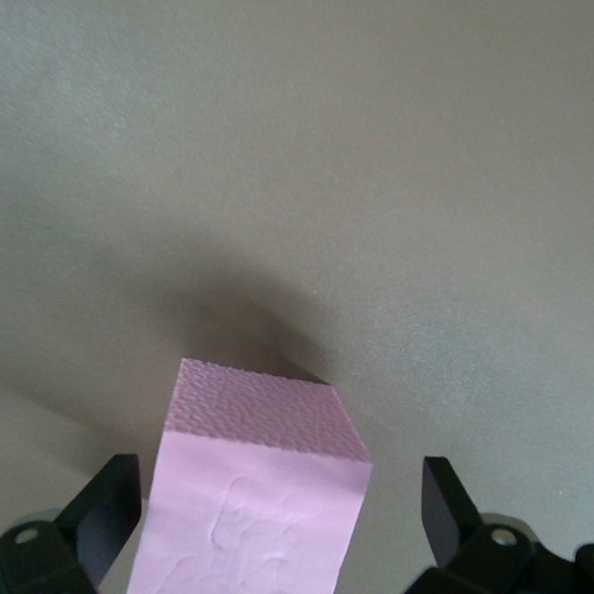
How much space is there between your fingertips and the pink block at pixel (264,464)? 36 millimeters.
